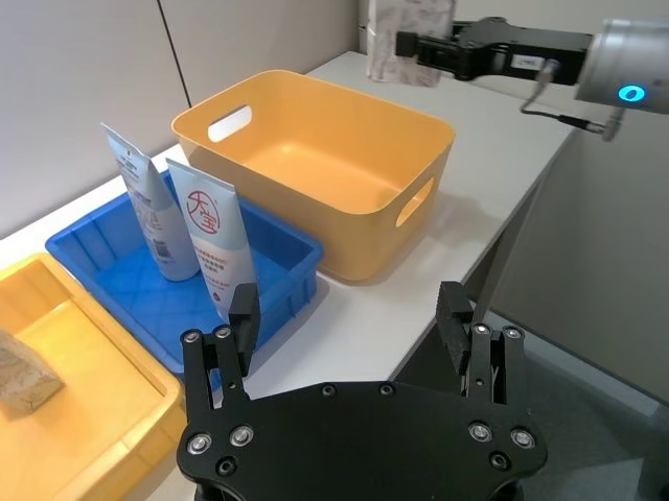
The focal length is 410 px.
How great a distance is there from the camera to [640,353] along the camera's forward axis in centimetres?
100.5

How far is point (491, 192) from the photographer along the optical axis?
563 millimetres

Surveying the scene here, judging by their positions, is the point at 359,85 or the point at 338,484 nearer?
the point at 338,484

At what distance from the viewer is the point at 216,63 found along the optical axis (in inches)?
24.96

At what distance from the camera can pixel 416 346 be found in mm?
410

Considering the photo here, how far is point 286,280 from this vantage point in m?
0.377

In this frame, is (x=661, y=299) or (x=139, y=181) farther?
(x=661, y=299)

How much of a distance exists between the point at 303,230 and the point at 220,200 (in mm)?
119

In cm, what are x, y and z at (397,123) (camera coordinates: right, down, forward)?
(7.4, -14.7, 47.2)

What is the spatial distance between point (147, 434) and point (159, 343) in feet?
0.242

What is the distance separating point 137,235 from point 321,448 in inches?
18.25

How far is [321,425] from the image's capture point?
105mm

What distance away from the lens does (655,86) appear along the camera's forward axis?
0.875 feet

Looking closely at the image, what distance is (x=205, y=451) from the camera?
0.324 feet

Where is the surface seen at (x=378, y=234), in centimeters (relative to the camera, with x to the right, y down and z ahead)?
(4.2, -1.6, 38.3)

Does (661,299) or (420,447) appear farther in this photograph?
(661,299)

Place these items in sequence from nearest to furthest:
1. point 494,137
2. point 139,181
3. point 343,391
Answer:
1. point 343,391
2. point 139,181
3. point 494,137

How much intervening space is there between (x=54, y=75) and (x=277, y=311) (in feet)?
1.309

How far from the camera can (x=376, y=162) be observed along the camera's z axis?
526 millimetres

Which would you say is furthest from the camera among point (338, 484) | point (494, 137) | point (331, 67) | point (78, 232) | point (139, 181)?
point (331, 67)

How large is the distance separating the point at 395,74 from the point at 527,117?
449mm

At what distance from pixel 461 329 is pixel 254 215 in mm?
304

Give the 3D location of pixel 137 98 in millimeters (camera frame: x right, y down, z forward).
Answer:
(-279, -218, 581)
